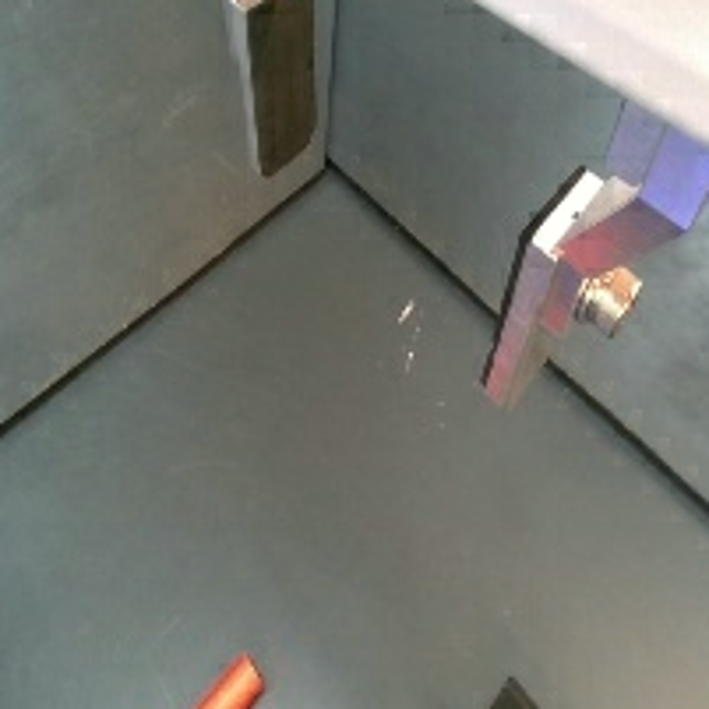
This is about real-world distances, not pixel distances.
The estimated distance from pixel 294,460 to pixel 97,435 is 12.1 cm.
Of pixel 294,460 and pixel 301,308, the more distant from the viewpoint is pixel 301,308.
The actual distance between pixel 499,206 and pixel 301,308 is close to 14.3 cm.
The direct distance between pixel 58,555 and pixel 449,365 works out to 24.3 cm.
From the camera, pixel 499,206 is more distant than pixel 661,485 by 5.1 cm.
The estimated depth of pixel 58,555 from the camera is 29.5 cm.
